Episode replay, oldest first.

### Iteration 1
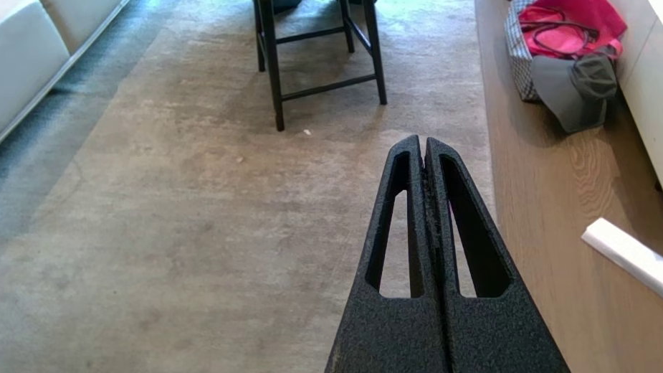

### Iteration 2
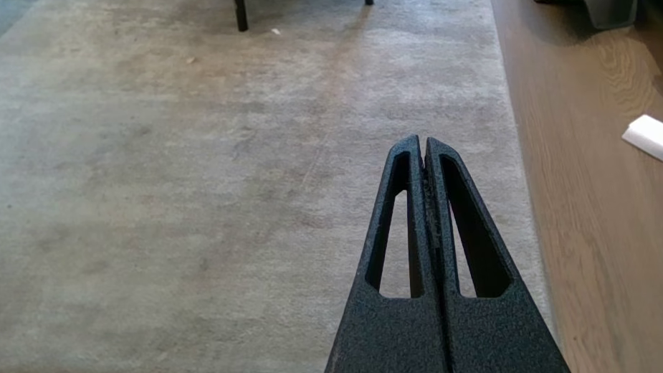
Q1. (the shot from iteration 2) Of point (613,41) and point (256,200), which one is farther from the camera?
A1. It would be point (613,41).

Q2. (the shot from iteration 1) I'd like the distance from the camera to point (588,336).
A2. Maybe 111 centimetres.


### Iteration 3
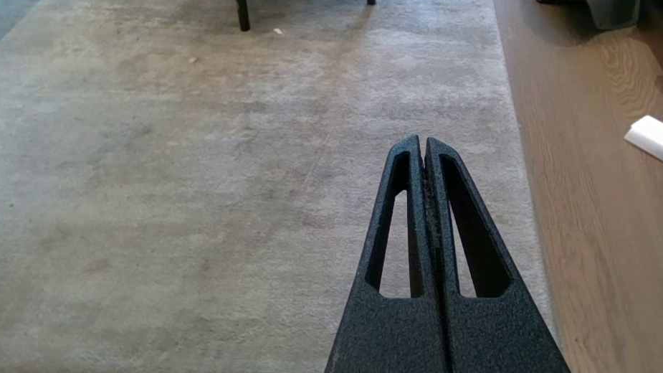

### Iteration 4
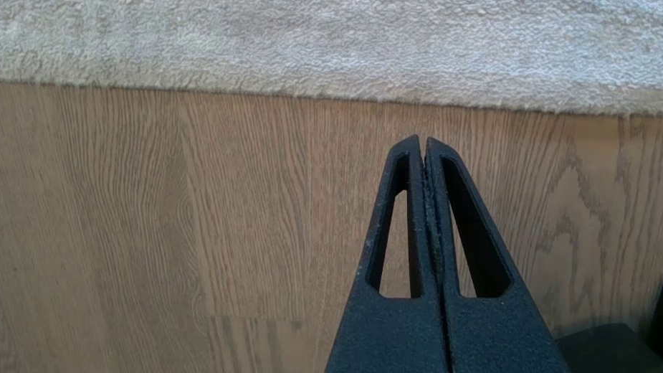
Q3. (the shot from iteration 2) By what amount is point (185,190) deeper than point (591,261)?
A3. That's about 19 centimetres.

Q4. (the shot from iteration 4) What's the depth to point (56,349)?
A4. Around 66 centimetres.


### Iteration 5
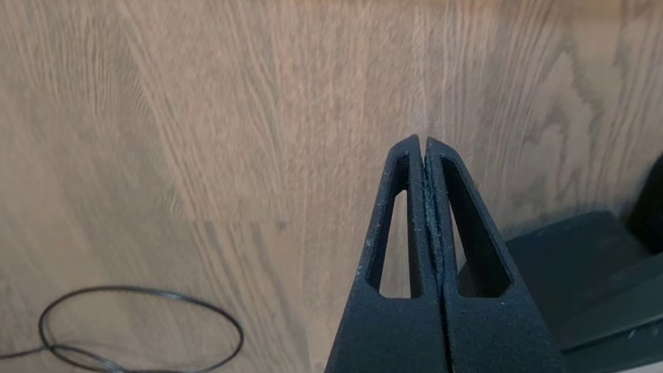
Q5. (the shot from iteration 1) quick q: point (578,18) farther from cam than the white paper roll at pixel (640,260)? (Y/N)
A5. Y

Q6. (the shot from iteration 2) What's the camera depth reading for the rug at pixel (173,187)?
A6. I'd estimate 101 centimetres.

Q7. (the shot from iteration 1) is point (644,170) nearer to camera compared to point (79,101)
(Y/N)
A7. Y

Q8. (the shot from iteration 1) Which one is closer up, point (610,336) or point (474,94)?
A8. Point (610,336) is nearer the lens.

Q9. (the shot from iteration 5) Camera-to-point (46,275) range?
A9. It's 67 centimetres away.

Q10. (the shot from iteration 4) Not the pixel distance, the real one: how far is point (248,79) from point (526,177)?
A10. 30 centimetres or so.

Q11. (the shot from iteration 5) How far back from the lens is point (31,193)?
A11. Estimated at 57 centimetres.

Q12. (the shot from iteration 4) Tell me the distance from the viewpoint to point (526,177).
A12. Around 46 centimetres.

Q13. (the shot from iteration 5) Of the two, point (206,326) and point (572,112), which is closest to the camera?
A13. Should be point (572,112).

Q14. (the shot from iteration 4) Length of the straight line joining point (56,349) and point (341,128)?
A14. About 51 centimetres apart.

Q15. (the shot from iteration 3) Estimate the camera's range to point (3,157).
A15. 111 centimetres, roughly.

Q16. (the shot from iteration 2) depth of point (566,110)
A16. 107 centimetres, roughly.

